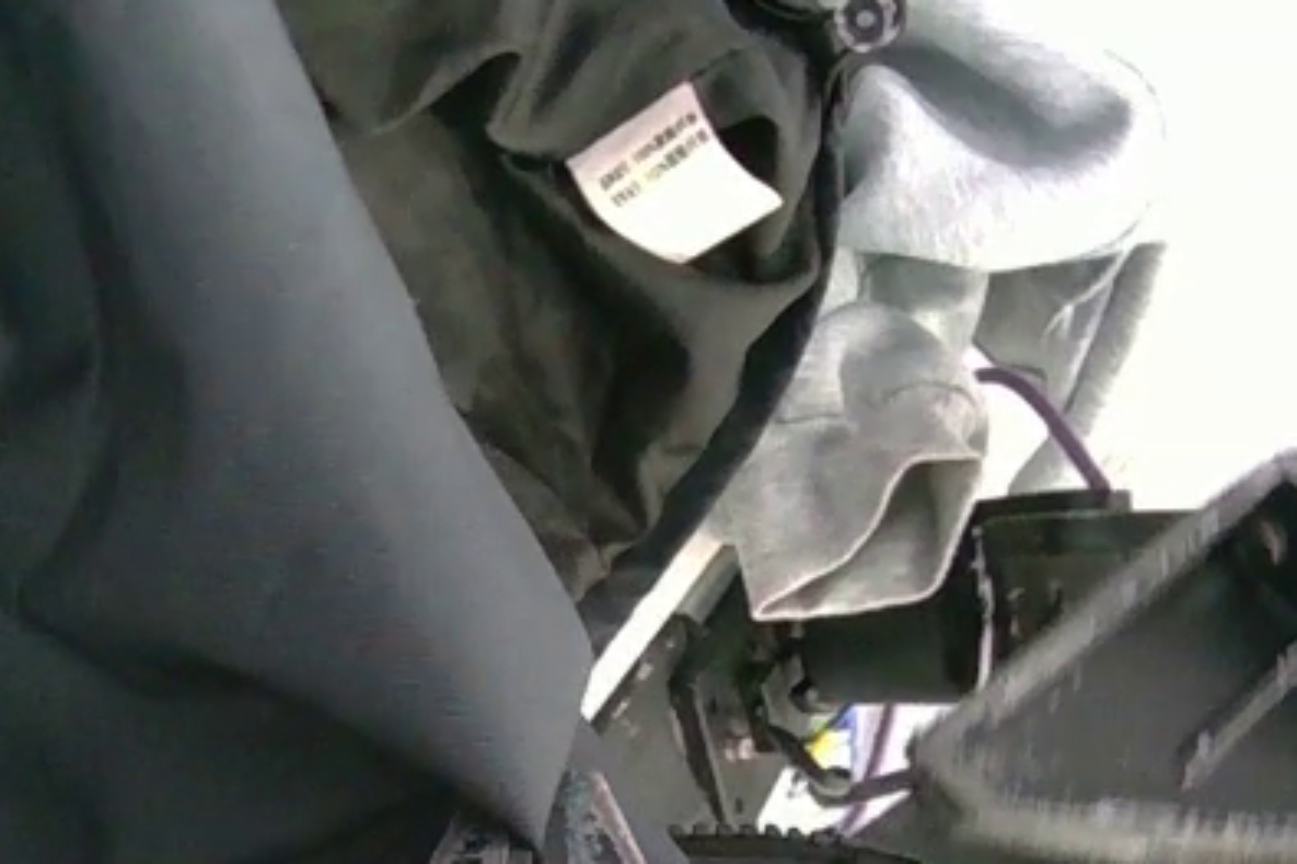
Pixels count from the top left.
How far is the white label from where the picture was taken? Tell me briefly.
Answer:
Looks like 34.4 centimeters.
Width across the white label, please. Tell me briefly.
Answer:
roughly 3.3 centimeters
